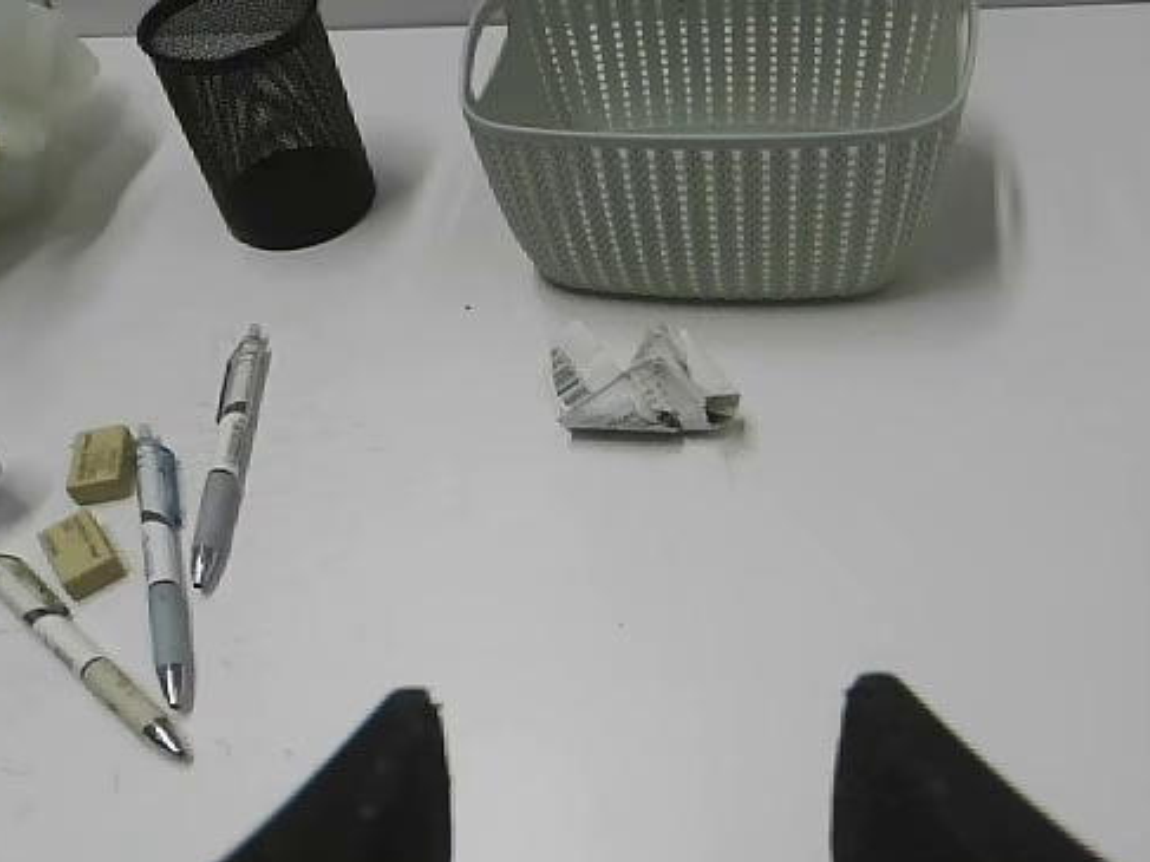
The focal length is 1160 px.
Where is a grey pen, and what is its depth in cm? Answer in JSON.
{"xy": [242, 388], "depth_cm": 50.1}
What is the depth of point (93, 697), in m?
0.413
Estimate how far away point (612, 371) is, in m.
0.490
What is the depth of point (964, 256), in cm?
51.8
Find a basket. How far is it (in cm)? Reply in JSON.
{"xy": [678, 147], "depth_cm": 44.1}
